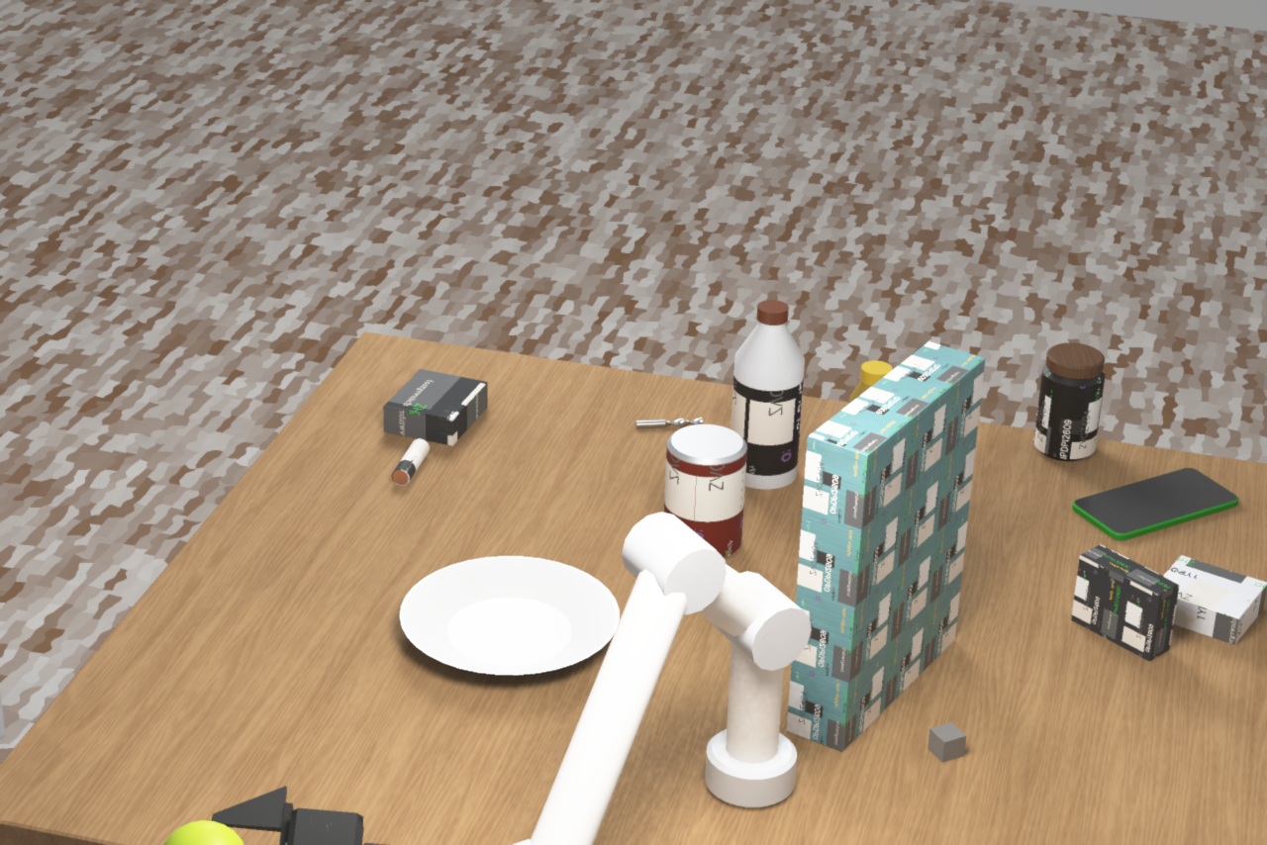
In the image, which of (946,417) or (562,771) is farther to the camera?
(946,417)

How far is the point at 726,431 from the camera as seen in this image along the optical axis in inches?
89.44

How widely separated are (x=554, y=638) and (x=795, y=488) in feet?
1.199

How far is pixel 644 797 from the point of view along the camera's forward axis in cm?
195.7

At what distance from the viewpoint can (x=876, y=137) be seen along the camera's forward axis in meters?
5.815

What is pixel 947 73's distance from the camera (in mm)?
6219

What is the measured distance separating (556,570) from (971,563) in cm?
39.1

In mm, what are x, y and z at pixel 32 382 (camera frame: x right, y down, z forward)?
(-1122, -75, 4579)

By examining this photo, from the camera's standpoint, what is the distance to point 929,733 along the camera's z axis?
6.618 feet

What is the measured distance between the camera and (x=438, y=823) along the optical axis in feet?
6.294

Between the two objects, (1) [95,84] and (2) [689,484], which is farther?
(1) [95,84]

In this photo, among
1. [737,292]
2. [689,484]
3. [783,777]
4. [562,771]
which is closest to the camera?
[562,771]

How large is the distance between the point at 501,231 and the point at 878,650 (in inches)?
131.15

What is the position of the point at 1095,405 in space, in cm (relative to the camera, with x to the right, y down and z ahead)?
(46.0, -1.7, 244.2)

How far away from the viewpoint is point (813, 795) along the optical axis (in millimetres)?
1966

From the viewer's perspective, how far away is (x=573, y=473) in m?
2.419

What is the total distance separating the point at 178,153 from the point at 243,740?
12.335ft

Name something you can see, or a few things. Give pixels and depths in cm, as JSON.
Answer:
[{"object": "battery", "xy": [410, 462], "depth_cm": 239.3}, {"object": "can", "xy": [708, 484], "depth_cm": 223.3}]
